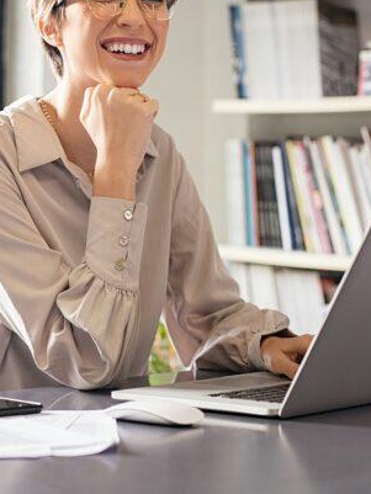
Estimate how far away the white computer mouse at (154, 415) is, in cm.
110.5
